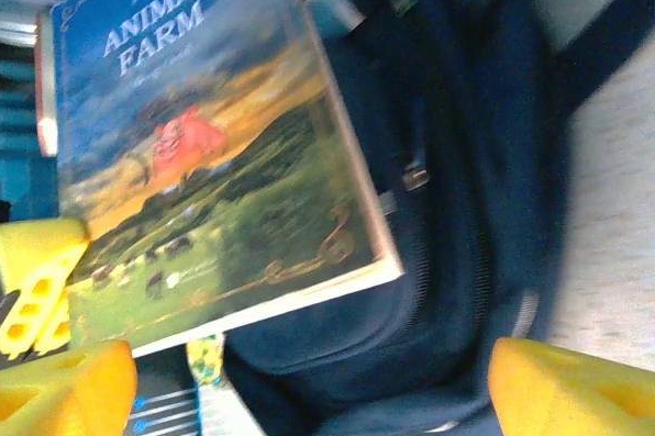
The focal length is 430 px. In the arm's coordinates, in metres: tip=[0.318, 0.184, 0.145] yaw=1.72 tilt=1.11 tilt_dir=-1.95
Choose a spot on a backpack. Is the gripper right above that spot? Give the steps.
Backpack: pixel (468, 187)
Where the gripper would land: (625, 293)
Gap right in the picture ≈ -0.039 m
Gap up in the picture ≈ 0.041 m
Picture right, in the arm's axes = (cos(yaw), sin(yaw)) = (cos(1.72), sin(1.72)) = (-0.149, 0.989)
Picture up, in the arm's axes = (-sin(yaw), cos(yaw)) = (-0.989, -0.149)
Move = gap right · picture right + gap up · picture up = -0.039 · (-0.149, 0.989) + 0.041 · (-0.989, -0.149) = (-0.035, -0.045) m
Goal = tip + move = (0.318, 0.184) + (-0.035, -0.045) = (0.283, 0.139) m
Length of the move = √((-0.035)² + (-0.045)²) = 0.057 m
Lined up (within 0.02 m)? 0.057 ≥ 0.02, so no
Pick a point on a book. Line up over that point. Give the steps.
Book: pixel (204, 143)
Where the gripper would land: (625, 293)
Gap right in the picture ≈ -0.095 m
Gap up in the picture ≈ 0.061 m
Picture right, in the arm's axes = (cos(yaw), sin(yaw)) = (cos(1.72), sin(1.72)) = (-0.149, 0.989)
Picture up, in the arm's axes = (-sin(yaw), cos(yaw)) = (-0.989, -0.149)
Move = gap right · picture right + gap up · picture up = -0.095 · (-0.149, 0.989) + 0.061 · (-0.989, -0.149) = (-0.046, -0.103) m
Goal = tip + move = (0.318, 0.184) + (-0.046, -0.103) = (0.272, 0.081) m
Length of the move = √((-0.046)² + (-0.103)²) = 0.113 m
Lined up before the move (within 0.02 m)? 0.113 ≥ 0.02, so no
